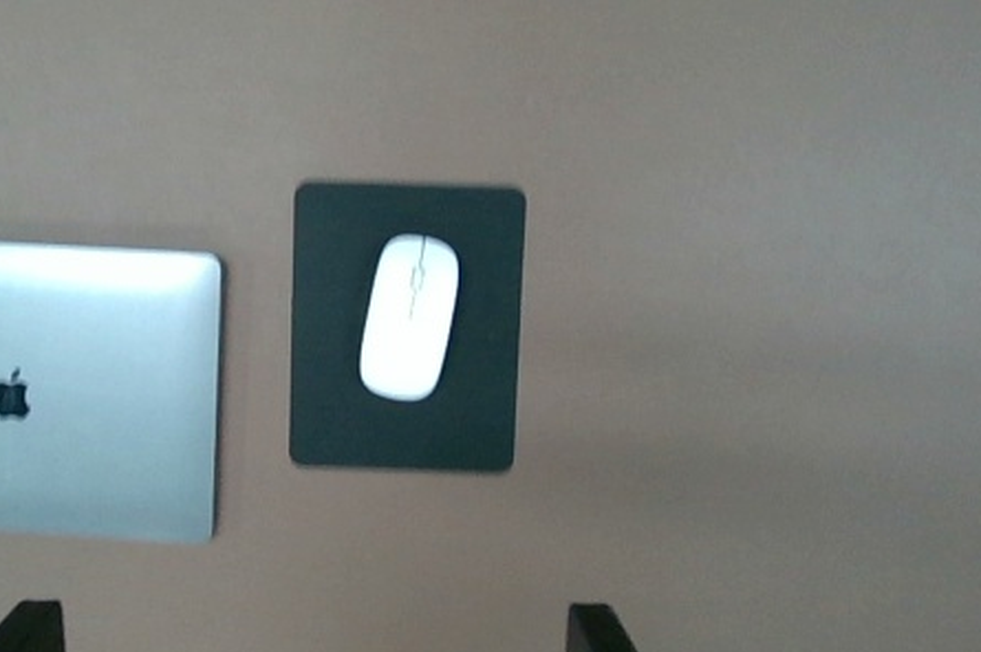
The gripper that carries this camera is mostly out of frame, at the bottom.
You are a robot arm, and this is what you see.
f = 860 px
How far is the mouse from the end effector fingertips, in inches? Tell me briefly. Answer: Distance from the fingertips to the mouse: 17.3 inches.
